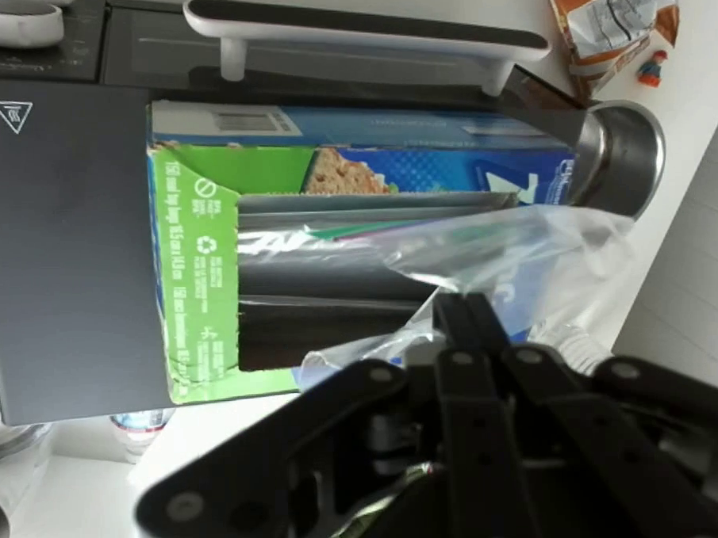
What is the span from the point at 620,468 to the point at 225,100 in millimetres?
262

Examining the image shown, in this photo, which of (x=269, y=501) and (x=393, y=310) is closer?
(x=269, y=501)

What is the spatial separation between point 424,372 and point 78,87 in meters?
0.229

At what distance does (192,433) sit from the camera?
57.4cm

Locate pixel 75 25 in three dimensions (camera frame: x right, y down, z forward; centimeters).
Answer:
(-16.6, -14.3, 34.2)

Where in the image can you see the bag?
(501, 240)

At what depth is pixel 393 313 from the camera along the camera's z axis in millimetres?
321

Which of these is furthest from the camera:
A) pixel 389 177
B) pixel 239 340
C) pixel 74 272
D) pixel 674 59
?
pixel 674 59

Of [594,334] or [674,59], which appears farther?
[594,334]

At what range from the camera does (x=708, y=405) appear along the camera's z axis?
10.8 cm

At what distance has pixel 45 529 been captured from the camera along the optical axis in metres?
0.564

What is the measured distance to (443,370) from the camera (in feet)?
0.401

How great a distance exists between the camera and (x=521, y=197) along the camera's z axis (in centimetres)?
28.1

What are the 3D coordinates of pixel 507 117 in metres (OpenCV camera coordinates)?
(0.085, -0.087, 0.333)

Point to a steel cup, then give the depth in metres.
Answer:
(634, 152), 0.551 metres

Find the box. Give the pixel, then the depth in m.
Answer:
(196, 275), 0.248 m

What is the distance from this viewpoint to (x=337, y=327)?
30.8cm

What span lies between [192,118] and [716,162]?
106.9 cm

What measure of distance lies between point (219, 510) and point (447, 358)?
60mm

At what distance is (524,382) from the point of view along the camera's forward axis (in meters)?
0.118
